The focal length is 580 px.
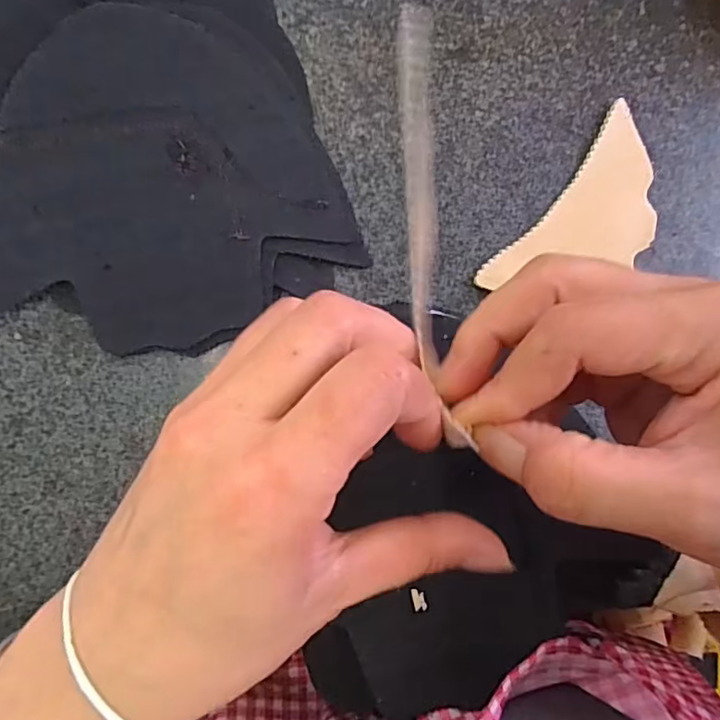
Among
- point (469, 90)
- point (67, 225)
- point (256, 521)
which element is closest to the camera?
point (256, 521)

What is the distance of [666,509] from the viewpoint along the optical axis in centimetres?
14.6

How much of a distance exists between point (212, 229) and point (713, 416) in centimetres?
23.8

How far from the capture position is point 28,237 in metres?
0.29

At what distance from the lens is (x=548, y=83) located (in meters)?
0.33

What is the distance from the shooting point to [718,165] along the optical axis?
33.5 centimetres

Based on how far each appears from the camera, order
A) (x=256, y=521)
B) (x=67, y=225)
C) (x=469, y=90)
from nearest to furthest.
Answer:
(x=256, y=521) < (x=67, y=225) < (x=469, y=90)

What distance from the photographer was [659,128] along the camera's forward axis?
33.5 centimetres

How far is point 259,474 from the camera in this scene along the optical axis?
0.446 ft

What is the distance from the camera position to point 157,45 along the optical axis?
0.967ft

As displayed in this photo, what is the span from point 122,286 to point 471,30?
0.24m

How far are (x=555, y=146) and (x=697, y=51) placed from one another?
0.11 m

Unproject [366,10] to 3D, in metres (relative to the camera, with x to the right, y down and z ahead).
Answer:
(0.005, -0.197, 0.328)

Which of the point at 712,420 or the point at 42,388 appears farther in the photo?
the point at 42,388

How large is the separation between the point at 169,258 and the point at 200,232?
0.02 metres

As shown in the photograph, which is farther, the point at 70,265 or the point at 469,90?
the point at 469,90

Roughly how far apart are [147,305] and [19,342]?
2.60 inches

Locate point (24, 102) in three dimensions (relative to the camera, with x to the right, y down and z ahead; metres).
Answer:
(-0.165, -0.127, 0.291)

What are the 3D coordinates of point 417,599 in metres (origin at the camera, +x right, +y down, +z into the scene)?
(0.026, 0.105, 0.250)

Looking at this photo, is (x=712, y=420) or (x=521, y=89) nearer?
(x=712, y=420)

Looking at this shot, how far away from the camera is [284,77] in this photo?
0.31 metres

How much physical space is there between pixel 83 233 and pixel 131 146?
0.05m

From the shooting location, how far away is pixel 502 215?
32.2 centimetres
